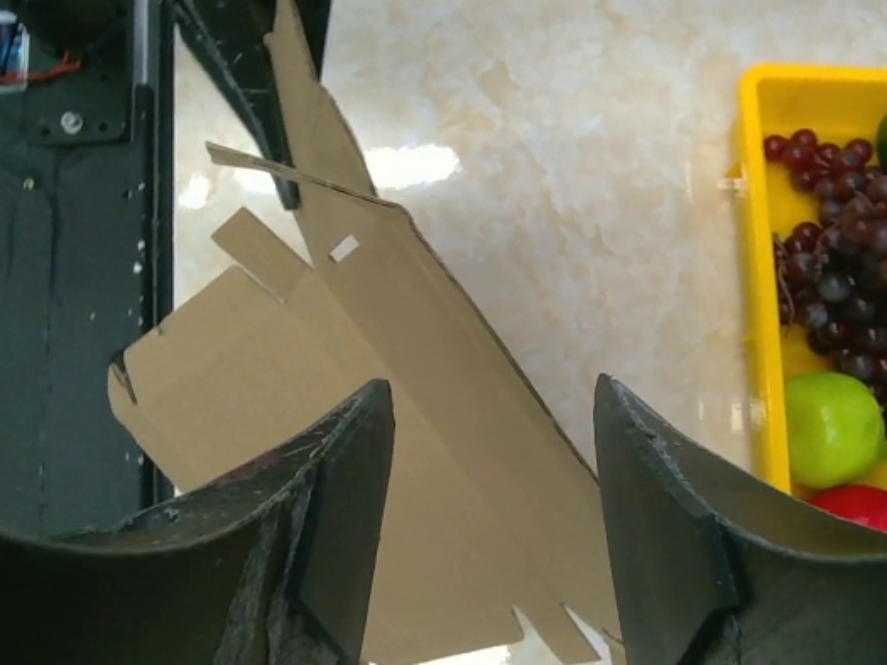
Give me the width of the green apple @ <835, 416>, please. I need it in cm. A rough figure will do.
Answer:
The breadth of the green apple @ <835, 416> is about 6 cm.
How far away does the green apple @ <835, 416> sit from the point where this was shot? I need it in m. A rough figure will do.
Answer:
In camera coordinates, the green apple @ <835, 416> has a depth of 0.40 m.
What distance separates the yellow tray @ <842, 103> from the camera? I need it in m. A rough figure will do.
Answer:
The camera is separated from the yellow tray @ <842, 103> by 0.47 m.
